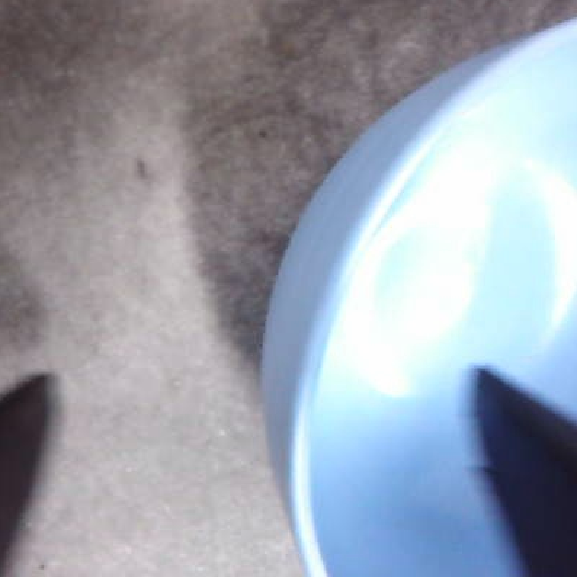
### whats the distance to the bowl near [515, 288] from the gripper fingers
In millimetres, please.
Roughly 86 millimetres.

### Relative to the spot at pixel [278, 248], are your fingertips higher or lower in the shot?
Lower.

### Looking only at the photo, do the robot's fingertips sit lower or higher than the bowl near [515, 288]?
Lower.

